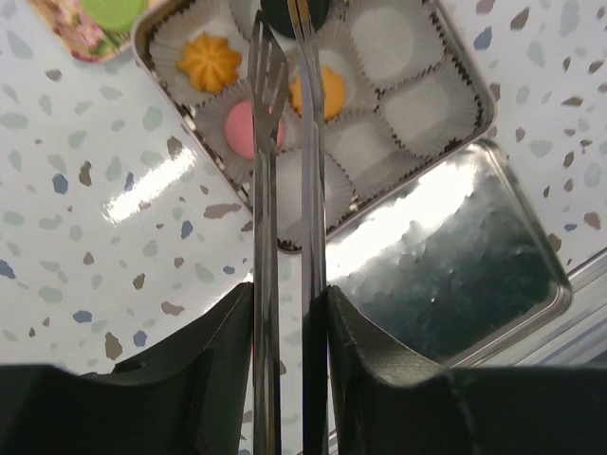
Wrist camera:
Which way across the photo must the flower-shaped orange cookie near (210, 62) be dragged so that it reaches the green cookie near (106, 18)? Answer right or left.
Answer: left
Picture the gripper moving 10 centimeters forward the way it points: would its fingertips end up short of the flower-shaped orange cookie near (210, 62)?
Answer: yes
